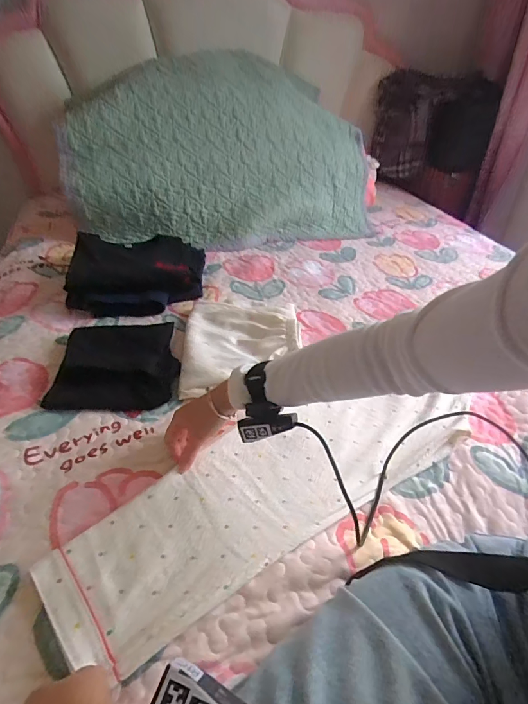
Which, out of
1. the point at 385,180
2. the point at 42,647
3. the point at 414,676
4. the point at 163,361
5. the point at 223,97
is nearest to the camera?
the point at 414,676

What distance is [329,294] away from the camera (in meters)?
0.885

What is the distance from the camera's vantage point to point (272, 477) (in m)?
0.503

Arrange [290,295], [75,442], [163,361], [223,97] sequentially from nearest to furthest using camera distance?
[75,442], [163,361], [290,295], [223,97]

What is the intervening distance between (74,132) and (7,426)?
763 millimetres

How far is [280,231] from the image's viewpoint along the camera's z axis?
1097 millimetres

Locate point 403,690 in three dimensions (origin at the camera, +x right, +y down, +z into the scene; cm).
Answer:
(10.1, 24.4, 26.4)

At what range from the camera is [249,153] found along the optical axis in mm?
1022

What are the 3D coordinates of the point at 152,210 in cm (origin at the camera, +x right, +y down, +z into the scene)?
(-29.9, -38.1, 98.2)

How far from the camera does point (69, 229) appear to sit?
3.348 feet

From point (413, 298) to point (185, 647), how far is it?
81.9 centimetres

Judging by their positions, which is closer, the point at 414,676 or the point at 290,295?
the point at 414,676

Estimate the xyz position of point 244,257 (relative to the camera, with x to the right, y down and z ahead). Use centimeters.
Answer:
(-5.5, -26.4, 101.7)

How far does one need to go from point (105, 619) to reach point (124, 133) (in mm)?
1015

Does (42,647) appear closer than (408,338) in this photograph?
No

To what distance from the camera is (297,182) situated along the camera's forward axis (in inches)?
42.23

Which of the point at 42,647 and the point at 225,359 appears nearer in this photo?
the point at 42,647

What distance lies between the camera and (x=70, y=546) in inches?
16.31

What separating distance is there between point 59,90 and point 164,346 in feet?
3.588

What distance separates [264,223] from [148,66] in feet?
1.594

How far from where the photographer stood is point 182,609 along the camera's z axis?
377 millimetres

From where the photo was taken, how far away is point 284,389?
425mm

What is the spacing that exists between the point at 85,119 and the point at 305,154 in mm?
584
